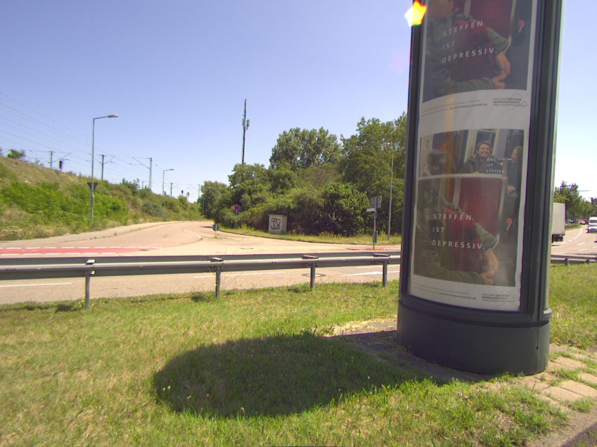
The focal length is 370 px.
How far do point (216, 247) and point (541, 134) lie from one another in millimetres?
18784

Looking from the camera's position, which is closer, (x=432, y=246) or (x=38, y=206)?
(x=432, y=246)

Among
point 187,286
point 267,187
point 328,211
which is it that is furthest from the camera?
point 267,187

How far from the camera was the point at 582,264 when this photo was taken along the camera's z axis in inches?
544

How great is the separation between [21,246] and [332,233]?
2417 cm

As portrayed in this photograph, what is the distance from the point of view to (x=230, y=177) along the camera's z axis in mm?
60193

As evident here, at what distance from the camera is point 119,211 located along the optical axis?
144 ft

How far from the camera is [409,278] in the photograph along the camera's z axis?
3897 mm

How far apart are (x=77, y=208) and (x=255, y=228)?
57.8ft

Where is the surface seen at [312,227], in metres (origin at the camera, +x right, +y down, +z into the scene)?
(1.46, 0.44, 37.93)

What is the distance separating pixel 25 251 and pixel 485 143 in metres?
18.4

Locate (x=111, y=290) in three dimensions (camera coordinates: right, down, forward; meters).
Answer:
(-4.10, 1.41, 8.16)

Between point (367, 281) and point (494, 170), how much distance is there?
5.93 metres

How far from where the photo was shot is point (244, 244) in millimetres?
23868

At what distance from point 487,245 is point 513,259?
0.27 m

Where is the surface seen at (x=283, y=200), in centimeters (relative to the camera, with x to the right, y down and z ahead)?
(-162, -241, 3960)

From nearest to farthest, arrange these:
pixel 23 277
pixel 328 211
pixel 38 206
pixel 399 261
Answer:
pixel 399 261
pixel 23 277
pixel 38 206
pixel 328 211

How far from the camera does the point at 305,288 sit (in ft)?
25.0

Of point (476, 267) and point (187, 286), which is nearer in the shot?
point (476, 267)

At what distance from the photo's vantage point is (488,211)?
11.0 feet

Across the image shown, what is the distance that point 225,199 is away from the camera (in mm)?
51554

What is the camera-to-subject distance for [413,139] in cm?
392

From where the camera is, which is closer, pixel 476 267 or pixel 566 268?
pixel 476 267
